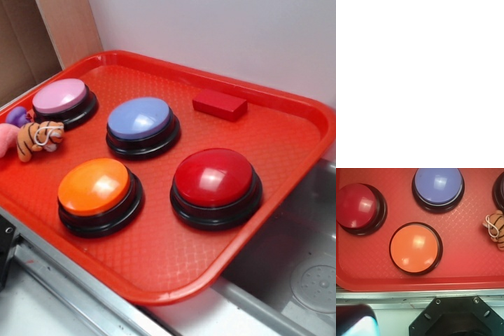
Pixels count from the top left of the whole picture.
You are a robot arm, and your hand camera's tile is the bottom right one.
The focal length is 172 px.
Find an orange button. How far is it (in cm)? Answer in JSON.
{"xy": [414, 248], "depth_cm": 25.1}
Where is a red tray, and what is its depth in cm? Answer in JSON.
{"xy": [343, 276], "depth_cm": 27.5}
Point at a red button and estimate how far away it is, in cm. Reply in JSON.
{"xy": [359, 208], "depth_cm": 25.6}
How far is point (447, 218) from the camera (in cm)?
28.8
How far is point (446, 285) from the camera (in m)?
0.273
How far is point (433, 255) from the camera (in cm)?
25.3
